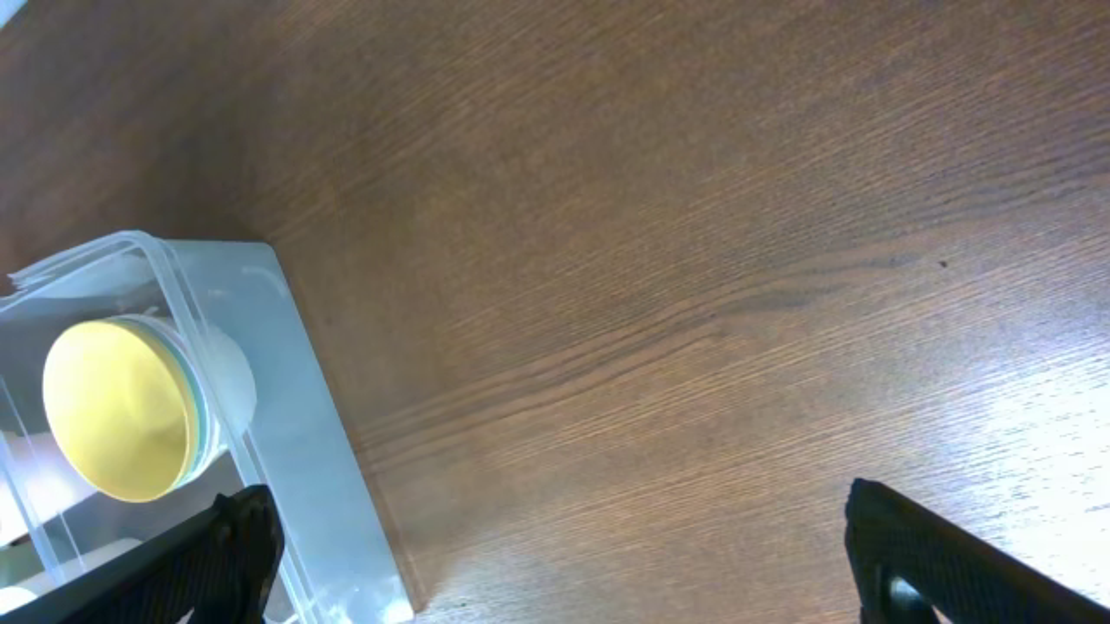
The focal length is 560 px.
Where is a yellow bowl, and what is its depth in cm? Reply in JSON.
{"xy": [117, 396], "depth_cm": 35.6}
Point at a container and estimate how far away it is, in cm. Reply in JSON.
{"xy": [198, 288], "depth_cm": 30.8}
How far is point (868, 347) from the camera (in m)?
0.292
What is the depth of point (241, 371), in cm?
32.1
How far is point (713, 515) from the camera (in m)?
0.330
